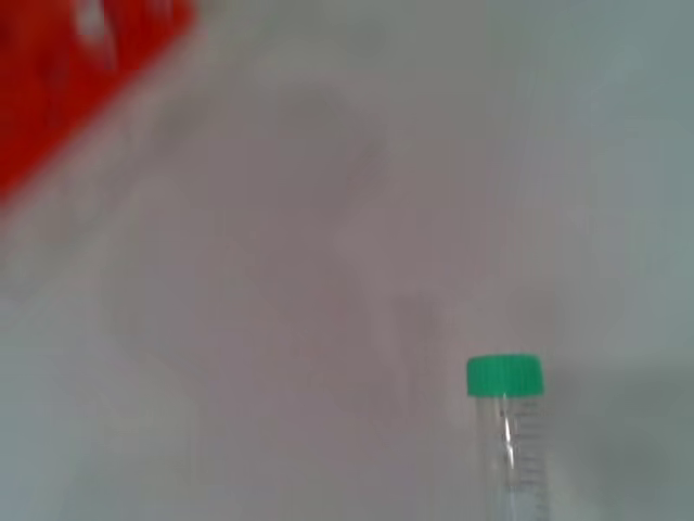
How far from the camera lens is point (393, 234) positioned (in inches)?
10.79

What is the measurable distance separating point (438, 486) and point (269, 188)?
0.140 m

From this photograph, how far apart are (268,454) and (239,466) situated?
0.011 m

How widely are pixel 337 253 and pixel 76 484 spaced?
0.430 ft

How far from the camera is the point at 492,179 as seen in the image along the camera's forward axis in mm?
279

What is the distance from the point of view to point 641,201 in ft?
0.885

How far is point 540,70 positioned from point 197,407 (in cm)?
20.7

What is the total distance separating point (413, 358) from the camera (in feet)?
0.835

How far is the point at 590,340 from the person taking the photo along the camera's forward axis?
251 millimetres

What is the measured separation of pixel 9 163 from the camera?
0.296 m

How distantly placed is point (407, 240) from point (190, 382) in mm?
104

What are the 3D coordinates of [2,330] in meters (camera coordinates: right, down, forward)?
(-0.142, 0.028, 0.268)

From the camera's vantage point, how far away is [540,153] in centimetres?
28.2

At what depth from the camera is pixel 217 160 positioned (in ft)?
0.963

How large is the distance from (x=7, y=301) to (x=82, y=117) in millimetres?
94

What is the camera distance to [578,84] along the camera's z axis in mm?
293

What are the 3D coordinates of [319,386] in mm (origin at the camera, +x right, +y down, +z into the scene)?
(-13, 48, 253)

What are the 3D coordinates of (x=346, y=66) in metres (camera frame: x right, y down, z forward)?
(-0.004, -0.091, 0.307)
